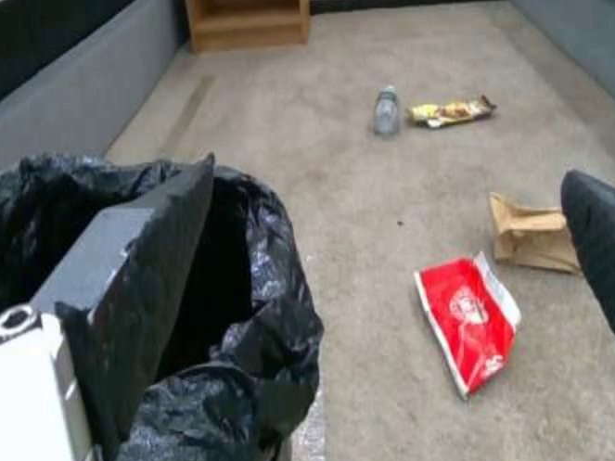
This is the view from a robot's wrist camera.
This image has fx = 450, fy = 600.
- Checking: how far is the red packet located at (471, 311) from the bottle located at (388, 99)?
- 529 mm.
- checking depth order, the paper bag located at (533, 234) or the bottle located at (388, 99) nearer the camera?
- The paper bag.
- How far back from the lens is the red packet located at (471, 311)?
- 595 mm.
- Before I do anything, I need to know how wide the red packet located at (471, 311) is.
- 103 mm.
